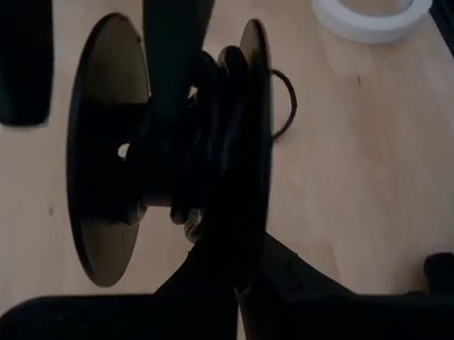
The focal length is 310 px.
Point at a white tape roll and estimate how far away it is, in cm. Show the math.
Position in the image: (364, 29)
Edges: (320, 22), (422, 22)
Size in the image = 422 − 320 = 102 px
Physical size ≈ 9.8 cm
Depth = focal length × physical size ÷ size in the image = 310 × 9.8 ÷ 102 = 29.8 cm
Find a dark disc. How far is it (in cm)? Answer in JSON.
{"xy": [110, 88], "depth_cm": 8.8}
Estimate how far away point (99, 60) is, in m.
0.082
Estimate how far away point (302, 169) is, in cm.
27.3
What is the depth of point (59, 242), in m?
0.262
